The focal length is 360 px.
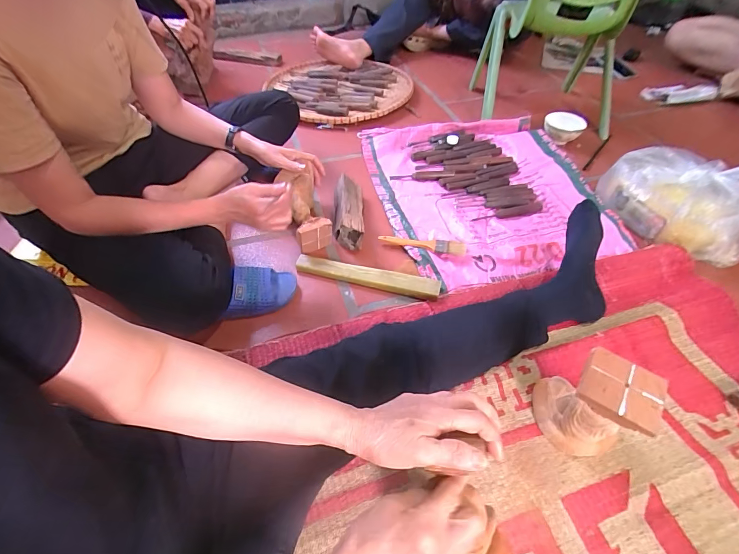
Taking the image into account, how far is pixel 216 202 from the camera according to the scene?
23.49 inches

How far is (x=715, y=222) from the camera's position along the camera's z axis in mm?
662

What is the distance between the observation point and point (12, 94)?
0.46 metres

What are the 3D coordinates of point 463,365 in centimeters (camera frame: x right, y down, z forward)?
(13.2, 12.3, 50.8)

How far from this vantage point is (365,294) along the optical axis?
69.0 cm

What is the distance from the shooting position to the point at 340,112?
1.09 meters

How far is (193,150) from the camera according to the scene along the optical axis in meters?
0.82

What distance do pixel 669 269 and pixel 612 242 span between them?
0.348 ft

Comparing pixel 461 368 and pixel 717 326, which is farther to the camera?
pixel 717 326

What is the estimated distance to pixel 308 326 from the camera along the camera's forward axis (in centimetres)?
64.2

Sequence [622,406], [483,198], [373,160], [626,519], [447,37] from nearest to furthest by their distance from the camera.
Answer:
[622,406], [626,519], [483,198], [373,160], [447,37]

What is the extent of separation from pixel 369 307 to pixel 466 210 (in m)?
0.34

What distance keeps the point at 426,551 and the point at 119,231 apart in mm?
628

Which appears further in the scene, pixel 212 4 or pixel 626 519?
pixel 212 4

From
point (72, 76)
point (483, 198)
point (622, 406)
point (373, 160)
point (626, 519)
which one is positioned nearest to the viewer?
point (622, 406)

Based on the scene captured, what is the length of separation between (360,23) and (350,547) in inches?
71.12

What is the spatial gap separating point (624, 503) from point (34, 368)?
24.88 inches

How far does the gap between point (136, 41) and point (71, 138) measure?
237 mm

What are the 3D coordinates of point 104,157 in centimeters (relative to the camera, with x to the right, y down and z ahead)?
(-47.5, -21.4, 65.0)

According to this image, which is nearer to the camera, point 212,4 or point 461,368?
point 461,368

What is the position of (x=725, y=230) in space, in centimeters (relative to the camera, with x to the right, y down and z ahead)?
(65.8, -8.7, 67.2)

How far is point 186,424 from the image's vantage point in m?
0.32

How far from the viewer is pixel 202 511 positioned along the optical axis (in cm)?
37.7
